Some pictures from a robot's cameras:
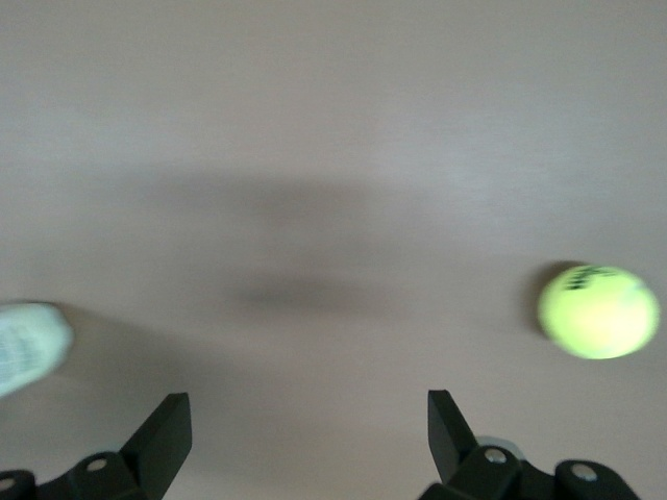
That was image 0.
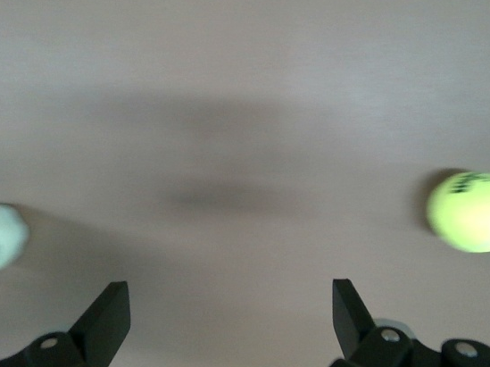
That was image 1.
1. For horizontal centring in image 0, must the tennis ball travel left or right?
left
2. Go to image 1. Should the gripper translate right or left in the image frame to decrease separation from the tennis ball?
right
